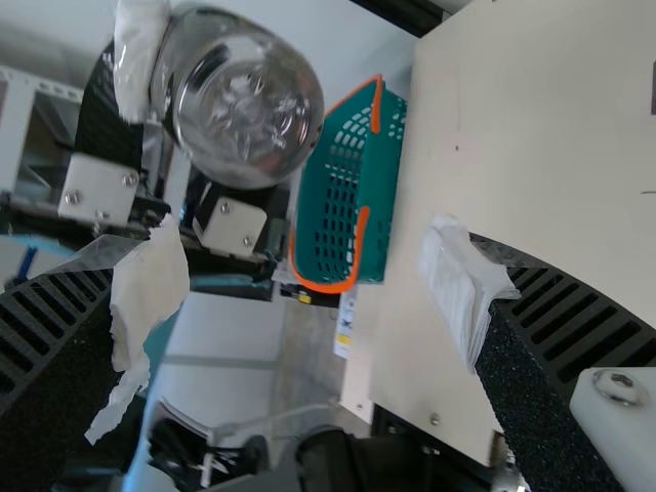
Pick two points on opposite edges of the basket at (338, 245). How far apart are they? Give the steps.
True span: about 38.8 cm
Edges: (332, 292), (361, 85)
Span in the image = sqrt((361 - 332)^2 + (292 - 85)^2) = 209 px
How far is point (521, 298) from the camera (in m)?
0.08
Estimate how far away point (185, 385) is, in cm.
232.2
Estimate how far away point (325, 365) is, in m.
2.11
